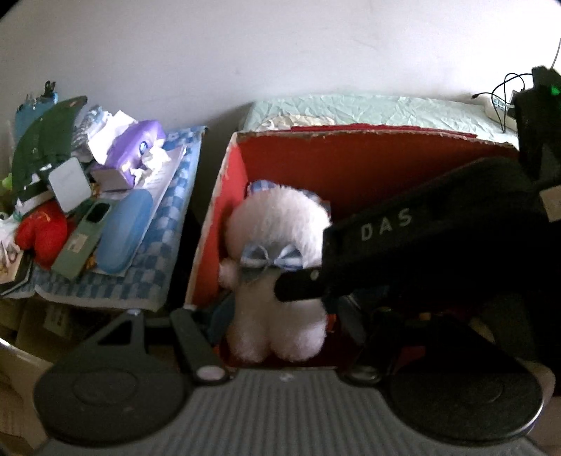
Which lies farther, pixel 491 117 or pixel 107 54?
pixel 491 117

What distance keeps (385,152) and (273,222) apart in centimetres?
13.1

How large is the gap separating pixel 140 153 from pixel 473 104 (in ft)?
2.638

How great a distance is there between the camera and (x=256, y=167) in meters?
0.243

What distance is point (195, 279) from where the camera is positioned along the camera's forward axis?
0.136 m

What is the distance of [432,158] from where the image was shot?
0.220 meters

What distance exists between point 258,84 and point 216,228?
0.488 metres

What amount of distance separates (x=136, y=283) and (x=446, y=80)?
761 mm

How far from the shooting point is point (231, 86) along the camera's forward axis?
0.526 meters

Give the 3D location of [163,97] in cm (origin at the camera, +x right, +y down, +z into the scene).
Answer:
(-30.7, -33.3, 52.9)

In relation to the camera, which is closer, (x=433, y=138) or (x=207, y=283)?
(x=207, y=283)

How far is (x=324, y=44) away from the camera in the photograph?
17.54 inches

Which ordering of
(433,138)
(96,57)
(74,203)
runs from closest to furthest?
(433,138) → (74,203) → (96,57)

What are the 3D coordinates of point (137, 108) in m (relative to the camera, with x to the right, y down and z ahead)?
(-0.389, -0.323, 0.541)

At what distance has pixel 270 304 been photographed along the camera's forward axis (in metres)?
0.160

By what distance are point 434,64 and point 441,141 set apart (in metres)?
0.444

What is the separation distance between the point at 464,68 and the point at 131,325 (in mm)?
751

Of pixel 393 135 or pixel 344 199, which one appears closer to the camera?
pixel 393 135

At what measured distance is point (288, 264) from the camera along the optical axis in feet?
0.540

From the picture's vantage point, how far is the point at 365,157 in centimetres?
22.7

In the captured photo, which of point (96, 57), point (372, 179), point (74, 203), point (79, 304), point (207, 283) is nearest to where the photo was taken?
point (207, 283)

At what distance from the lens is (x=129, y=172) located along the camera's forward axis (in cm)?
39.9

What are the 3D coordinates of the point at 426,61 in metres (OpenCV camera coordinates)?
(0.324, -0.397, 0.447)
